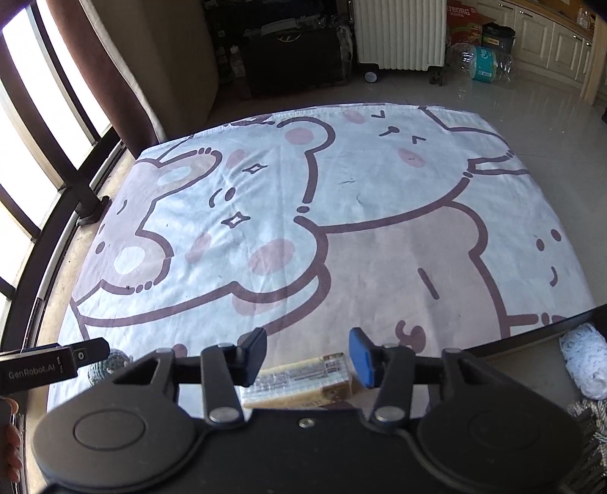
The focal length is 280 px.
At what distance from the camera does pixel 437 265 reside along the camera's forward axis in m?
0.261

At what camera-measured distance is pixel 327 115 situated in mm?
436

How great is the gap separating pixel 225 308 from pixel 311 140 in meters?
0.285

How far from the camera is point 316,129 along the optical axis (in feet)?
1.384

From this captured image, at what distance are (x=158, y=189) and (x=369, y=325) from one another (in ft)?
1.276

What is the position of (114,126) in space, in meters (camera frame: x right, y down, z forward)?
(-0.428, -0.303, 0.458)

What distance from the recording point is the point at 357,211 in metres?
0.313

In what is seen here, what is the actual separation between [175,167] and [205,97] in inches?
22.64

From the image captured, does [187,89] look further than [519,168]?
Yes

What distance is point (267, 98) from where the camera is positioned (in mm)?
907

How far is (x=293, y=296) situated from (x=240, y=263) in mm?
73

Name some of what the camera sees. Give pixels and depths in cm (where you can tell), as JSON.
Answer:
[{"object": "yellow packet", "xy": [299, 384], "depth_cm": 17.1}, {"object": "white radiator", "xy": [398, 34], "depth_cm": 73.5}, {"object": "striped cord", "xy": [592, 414]}, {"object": "open black box", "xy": [551, 329]}]

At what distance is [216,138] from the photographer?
44.9 cm

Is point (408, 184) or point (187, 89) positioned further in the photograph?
point (187, 89)

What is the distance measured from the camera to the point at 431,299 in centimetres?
24.3

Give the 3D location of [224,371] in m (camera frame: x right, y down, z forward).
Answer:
(-0.025, 0.031, 0.076)

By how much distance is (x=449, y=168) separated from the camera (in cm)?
33.8

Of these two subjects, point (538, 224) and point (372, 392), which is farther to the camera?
point (538, 224)
